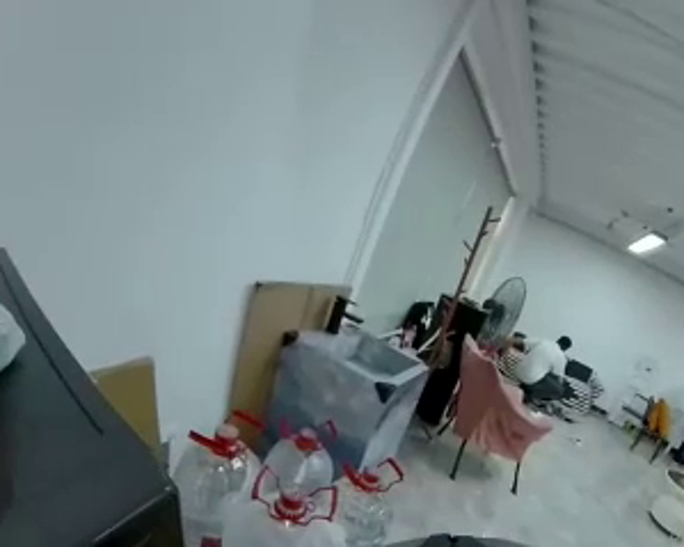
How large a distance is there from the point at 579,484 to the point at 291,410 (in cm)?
253.5

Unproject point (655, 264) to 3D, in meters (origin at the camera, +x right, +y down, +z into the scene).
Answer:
(4.291, -0.424, 3.663)

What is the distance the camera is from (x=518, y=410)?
5.790ft

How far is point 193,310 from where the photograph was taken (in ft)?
3.494

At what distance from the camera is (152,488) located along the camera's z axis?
0.505 ft

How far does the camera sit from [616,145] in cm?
248.0

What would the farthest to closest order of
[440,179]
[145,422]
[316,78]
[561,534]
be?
[440,179] > [561,534] > [316,78] > [145,422]

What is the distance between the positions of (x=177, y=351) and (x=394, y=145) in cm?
124.3

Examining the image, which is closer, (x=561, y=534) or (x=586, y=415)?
(x=561, y=534)

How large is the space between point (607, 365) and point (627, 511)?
8.368 feet

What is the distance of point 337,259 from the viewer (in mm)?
1611

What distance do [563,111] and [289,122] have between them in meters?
2.644

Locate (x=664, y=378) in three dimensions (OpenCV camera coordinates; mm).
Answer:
(4351, 1198, 3212)

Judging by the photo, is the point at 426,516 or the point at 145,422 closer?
the point at 145,422

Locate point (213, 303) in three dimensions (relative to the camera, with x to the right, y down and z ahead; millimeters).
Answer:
(-407, 82, 1128)

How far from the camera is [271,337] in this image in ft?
4.482

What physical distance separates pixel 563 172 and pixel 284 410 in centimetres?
410.3

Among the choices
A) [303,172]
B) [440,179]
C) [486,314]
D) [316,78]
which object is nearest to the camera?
[316,78]

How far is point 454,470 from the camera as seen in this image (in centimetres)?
189.6

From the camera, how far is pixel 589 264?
416.6cm

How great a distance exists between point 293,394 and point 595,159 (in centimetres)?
355.5

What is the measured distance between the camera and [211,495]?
70.8cm

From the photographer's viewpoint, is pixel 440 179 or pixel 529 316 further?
pixel 529 316
